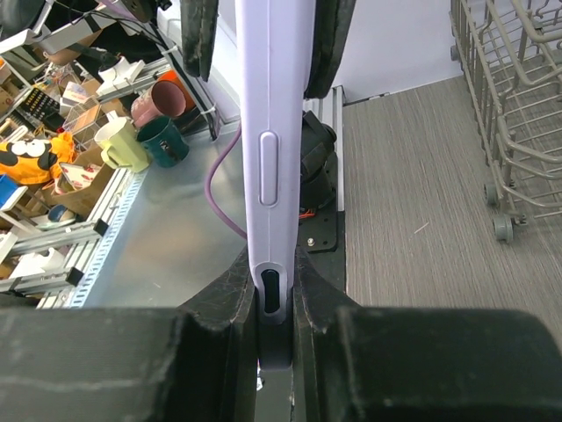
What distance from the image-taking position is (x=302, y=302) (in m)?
0.08

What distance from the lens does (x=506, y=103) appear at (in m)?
0.51

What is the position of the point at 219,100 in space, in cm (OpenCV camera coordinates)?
(-14.0, -24.3, 76.0)

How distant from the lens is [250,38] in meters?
0.07

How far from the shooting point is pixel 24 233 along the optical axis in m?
2.18

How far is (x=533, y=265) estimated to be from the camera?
0.36 metres

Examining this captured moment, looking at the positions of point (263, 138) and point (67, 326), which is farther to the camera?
point (263, 138)

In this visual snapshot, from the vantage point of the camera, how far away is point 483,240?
0.40 metres

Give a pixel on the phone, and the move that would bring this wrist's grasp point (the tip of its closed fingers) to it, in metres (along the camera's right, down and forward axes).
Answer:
[271,131], offset (0.001, -0.034, -0.078)

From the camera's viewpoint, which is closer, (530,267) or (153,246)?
(530,267)

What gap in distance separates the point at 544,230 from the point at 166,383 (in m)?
0.46

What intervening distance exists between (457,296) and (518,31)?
46.7cm

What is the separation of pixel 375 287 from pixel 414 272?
0.05 m

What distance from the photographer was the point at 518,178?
0.42 m

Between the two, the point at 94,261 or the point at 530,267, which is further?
the point at 94,261

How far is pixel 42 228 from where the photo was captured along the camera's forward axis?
2.18m

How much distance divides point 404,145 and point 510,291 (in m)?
0.27

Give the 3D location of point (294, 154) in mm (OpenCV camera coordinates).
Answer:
(3, -12, 76)
